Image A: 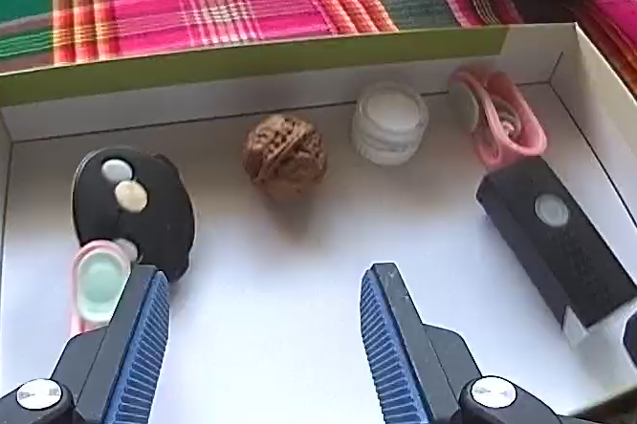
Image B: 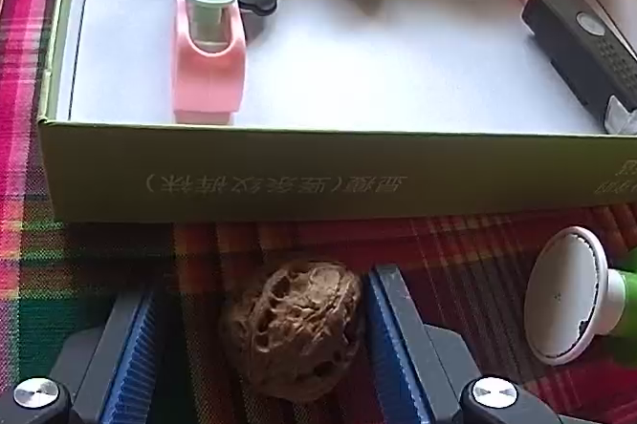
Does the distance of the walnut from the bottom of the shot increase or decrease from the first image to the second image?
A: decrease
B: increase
A
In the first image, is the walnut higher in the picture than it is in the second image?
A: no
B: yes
B
